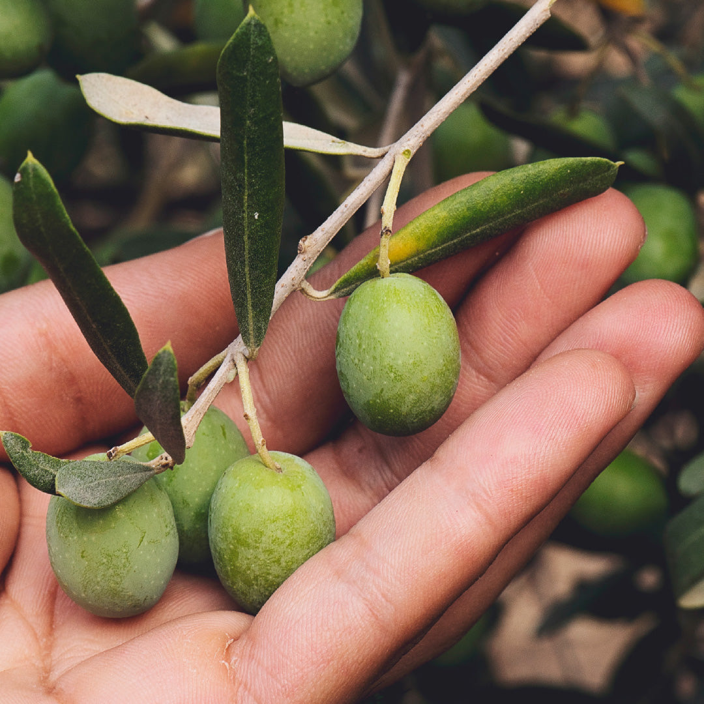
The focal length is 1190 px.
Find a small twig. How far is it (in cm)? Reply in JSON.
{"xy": [390, 210], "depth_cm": 17.2}
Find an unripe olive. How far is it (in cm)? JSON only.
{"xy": [198, 482], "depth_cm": 17.5}
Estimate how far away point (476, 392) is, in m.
0.20
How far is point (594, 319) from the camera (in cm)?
18.7
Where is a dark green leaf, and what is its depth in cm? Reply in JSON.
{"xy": [251, 174], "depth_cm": 15.8}
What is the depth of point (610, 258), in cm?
18.9
